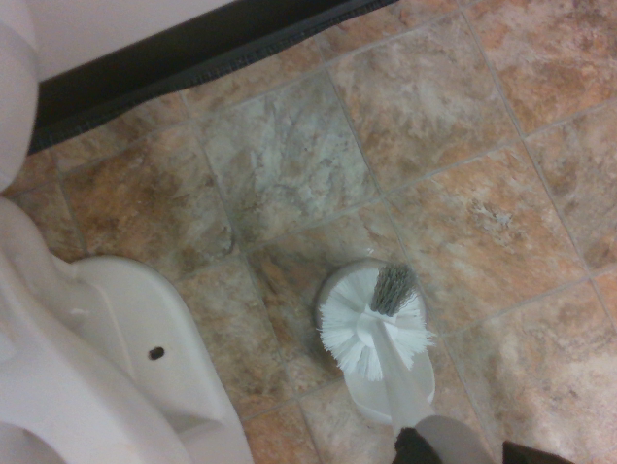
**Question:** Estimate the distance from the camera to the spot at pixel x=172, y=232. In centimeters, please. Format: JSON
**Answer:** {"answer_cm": 79}

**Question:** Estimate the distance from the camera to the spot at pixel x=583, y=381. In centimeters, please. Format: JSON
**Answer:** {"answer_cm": 72}

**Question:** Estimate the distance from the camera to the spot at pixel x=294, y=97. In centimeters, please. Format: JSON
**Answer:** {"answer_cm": 80}

